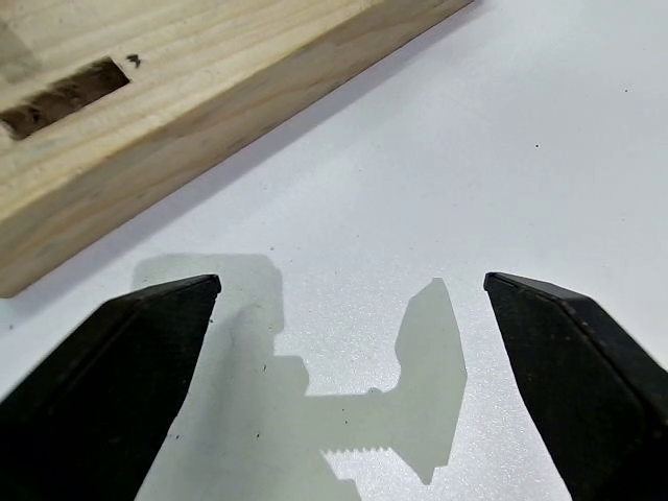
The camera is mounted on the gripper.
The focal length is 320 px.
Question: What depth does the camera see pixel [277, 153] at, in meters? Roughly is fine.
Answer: Approximately 0.14 meters

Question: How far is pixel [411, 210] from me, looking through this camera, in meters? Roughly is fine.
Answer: Approximately 0.14 meters

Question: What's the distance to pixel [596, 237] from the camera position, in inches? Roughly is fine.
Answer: Approximately 6 inches

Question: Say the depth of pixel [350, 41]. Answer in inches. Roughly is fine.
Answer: Approximately 5 inches

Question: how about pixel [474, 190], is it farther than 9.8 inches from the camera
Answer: No

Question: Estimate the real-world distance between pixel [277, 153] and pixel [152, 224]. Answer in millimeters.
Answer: Approximately 60 millimeters

